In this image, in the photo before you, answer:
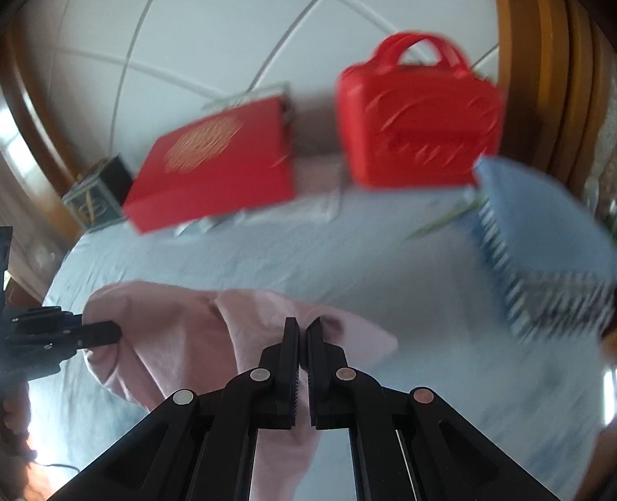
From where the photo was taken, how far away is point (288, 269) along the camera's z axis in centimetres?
43.4

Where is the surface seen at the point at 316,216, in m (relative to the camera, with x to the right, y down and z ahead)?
(0.017, -0.069, 0.501)

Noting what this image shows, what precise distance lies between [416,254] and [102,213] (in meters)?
0.888

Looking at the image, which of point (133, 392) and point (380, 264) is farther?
point (380, 264)

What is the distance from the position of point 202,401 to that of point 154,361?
3.83 inches

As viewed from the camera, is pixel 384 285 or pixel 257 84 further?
pixel 257 84

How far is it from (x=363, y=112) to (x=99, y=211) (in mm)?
806

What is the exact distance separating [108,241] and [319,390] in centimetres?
88.6

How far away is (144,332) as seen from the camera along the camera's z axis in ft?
0.462

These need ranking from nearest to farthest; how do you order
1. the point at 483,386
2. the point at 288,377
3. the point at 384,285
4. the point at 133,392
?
the point at 288,377 → the point at 133,392 → the point at 483,386 → the point at 384,285

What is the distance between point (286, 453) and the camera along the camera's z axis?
94 millimetres

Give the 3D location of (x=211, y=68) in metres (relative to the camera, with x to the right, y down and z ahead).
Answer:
(-0.251, -0.481, 0.490)

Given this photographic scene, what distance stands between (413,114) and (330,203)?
25.4cm

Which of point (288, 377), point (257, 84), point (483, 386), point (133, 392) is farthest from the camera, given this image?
point (257, 84)

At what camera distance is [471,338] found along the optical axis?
0.954 feet

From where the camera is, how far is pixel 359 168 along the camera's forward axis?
0.429 m

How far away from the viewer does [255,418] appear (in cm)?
6.3

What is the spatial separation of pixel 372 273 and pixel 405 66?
0.341 meters

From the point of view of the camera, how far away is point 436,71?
0.900 ft

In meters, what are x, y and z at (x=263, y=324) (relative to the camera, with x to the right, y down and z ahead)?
(-0.024, 0.039, 0.127)

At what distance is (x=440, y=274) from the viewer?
36.6 cm

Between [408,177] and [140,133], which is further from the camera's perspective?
[140,133]

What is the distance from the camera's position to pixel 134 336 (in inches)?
5.50
